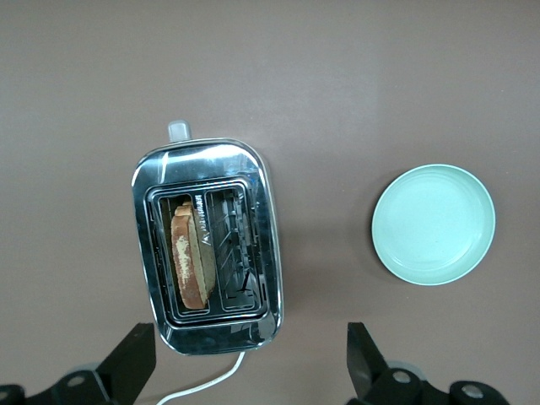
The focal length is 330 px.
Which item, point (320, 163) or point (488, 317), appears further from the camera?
point (488, 317)

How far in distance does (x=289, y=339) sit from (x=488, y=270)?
0.362m

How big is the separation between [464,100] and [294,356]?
1.682 ft

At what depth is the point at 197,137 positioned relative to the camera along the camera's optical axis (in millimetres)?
525

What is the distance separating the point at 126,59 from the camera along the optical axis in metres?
0.509

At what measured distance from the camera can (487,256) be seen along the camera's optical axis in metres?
0.550

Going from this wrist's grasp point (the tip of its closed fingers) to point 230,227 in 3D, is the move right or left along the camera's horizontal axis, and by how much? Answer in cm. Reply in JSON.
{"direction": "left", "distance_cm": 3.8}

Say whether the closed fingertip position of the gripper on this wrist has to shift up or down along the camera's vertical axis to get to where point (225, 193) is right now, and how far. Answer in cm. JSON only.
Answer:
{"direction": "up", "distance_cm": 7.6}

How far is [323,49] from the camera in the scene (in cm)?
50.5

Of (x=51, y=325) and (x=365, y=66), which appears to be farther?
(x=51, y=325)

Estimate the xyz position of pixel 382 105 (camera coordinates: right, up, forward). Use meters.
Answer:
(0.174, 0.160, 0.516)

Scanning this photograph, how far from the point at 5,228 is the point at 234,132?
421 millimetres

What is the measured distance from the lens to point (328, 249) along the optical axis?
0.550 m

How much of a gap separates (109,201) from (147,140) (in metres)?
0.121

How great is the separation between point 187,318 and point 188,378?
28.6 cm

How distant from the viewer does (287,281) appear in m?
0.558

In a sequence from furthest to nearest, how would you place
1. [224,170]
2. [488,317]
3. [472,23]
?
[488,317]
[472,23]
[224,170]

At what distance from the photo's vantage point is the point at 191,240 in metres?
0.330

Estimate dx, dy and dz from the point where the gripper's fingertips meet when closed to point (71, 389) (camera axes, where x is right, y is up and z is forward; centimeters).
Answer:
(-5.1, 0.6, -6.5)

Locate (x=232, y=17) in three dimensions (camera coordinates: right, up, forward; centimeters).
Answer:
(-6.2, 29.0, 49.9)

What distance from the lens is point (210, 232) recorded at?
1.194 ft

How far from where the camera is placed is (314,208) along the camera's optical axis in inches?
21.27

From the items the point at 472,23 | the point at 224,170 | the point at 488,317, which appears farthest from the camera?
the point at 488,317

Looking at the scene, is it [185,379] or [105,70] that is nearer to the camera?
[105,70]

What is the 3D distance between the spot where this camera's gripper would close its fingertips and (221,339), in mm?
237

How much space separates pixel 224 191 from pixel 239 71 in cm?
24.1

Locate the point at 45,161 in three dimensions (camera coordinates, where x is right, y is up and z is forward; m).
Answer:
(-0.372, 0.073, 0.532)
